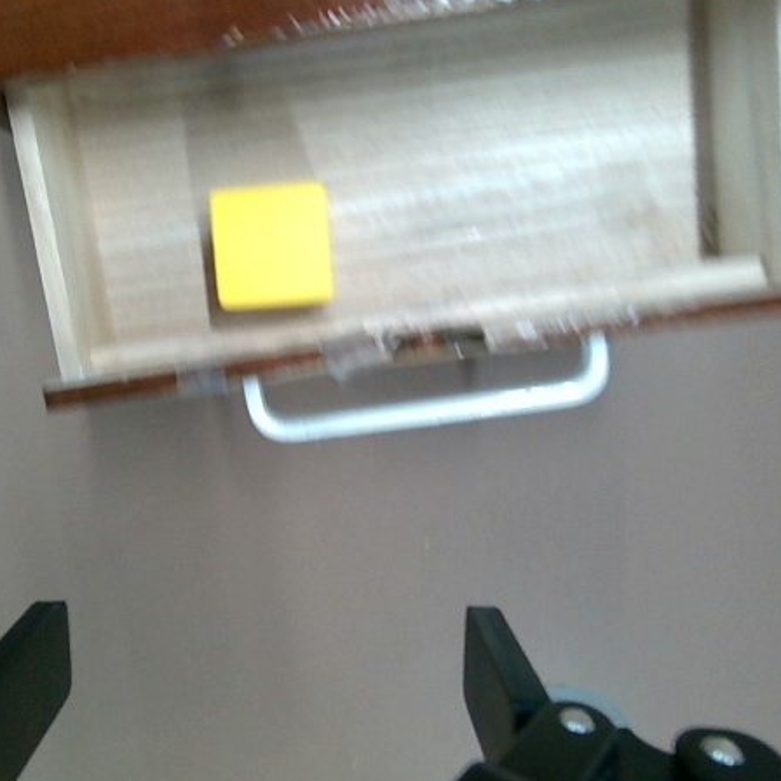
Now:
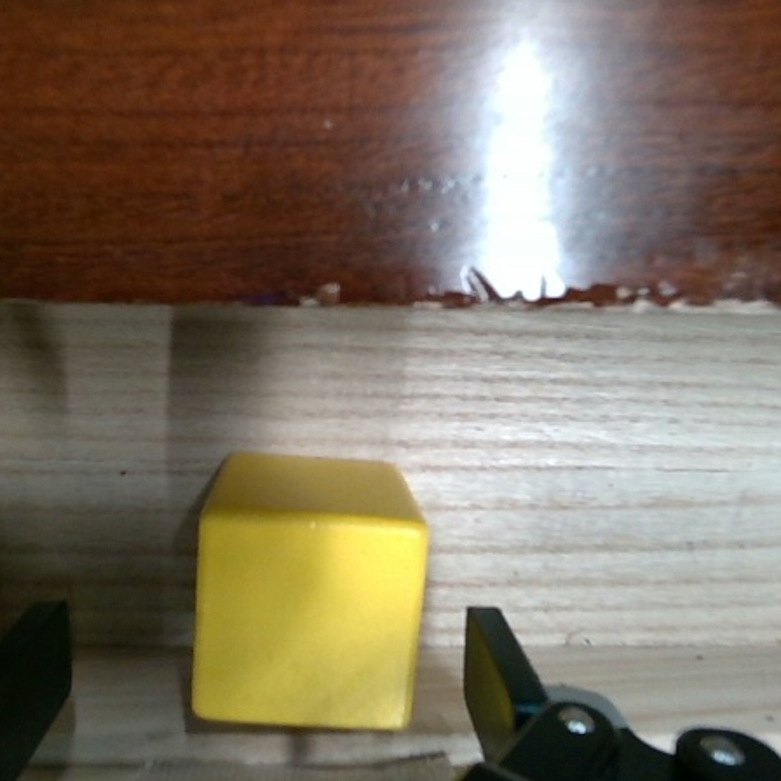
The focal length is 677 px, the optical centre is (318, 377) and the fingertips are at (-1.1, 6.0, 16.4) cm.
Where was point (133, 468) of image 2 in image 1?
[175, 221]
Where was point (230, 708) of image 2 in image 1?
[239, 297]
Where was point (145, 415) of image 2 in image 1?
[178, 188]
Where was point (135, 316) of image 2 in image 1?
[164, 132]
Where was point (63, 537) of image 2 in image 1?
[141, 270]
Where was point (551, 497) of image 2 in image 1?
[419, 202]
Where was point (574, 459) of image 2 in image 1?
[428, 178]
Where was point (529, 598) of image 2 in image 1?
[416, 267]
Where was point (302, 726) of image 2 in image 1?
[278, 306]
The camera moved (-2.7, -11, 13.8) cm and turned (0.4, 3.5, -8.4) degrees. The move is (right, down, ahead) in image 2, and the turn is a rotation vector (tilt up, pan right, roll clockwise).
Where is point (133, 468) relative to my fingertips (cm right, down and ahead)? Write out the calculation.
In image 1: (175, 221)
Lens distortion: small
Corrected for the turn = (175, 221) rotated by (-0.4, -3.5, 8.4) degrees = (156, 201)
Disparity in y = 201 - 468 = -267 px
Pixels from centre = 201 - 377 = -176 px
Depth = (focal length * move down - pixels from centre * move ahead) / disparity = (677 * (-11) - (-176) * 13.8) / (-267) = (-7447 - (-2428.8)) / (-267) = -5018.2 / (-267) = 18.8 cm
Right of the camera = (x - centre x) * depth / focal length = (133 - 318) * 18.8 / 677 = -5.1 cm
Down from the camera = (y - centre y) * depth / focal length = (468 - 377) * 18.8 / 677 = 2.5 cm
Offset = (right, down, depth) - fingertips = (-5.1, 2.5, 18.8) - (-1.1, 6.0, 16.4) = (-4.0, -3.5, 2.4) cm
Is that point where the fingertips would close? no
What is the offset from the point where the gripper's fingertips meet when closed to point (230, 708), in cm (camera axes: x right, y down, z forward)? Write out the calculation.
In image 1: (239, 297)
Lens distortion: small
Corrected for the turn = (239, 297) rotated by (-0.4, -3.5, 8.4) degrees = (209, 287)
Disparity in y = 287 - 708 = -421 px
Pixels from centre = 287 - 377 = -90 px
Depth = (focal length * move down - pixels from centre * move ahead) / disparity = (677 * (-11) - (-90) * 13.8) / (-421) = (-7447 - (-1242)) / (-421) = -6205 / (-421) = 14.7 cm
Right of the camera = (x - centre x) * depth / focal length = (230 - 318) * 14.7 / 677 = -1.9 cm
Down from the camera = (y - centre y) * depth / focal length = (708 - 377) * 14.7 / 677 = 7.2 cm
Offset = (right, down, depth) - fingertips = (-1.9, 7.2, 14.7) - (-1.1, 6.0, 16.4) = (-0.8, 1.2, -1.7) cm
Is that point where the fingertips would close? maybe
